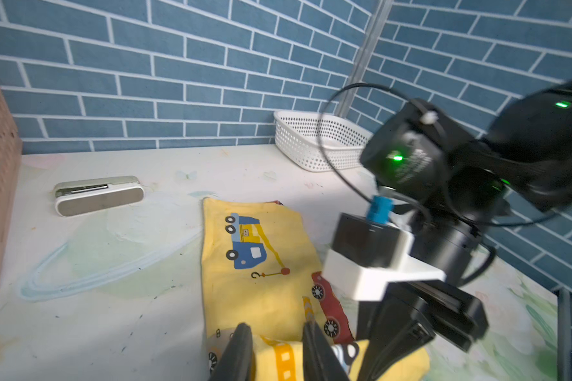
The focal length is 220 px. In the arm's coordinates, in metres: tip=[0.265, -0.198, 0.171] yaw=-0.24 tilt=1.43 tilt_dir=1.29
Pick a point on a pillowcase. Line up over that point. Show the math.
Pillowcase: pixel (258, 296)
Spot straight below the gripper: (269, 337)
Offset right in the picture ≈ 0.020 m, after correcting for the viewing angle (in raw pixels, the point is left of the landing spot)
Offset up in the picture ≈ 0.114 m
Picture right, in the arm's axes = (cos(yaw), sin(yaw)) = (cos(-0.24), sin(-0.24)) = (0.971, -0.238)
Picture up, in the arm's axes = (-sin(yaw), cos(yaw)) = (0.238, 0.971)
Move = offset right * picture right + offset up * picture up = 0.020 * (0.971, -0.238) + 0.114 * (0.238, 0.971) = (0.047, 0.106) m
Target = tip + move = (0.265, -0.198) + (0.047, 0.106) = (0.312, -0.092) m
Length of the move = sqrt(0.047^2 + 0.106^2) = 0.116 m
Lined up before moving (within 0.02 m)? 0.116 >= 0.02, so no
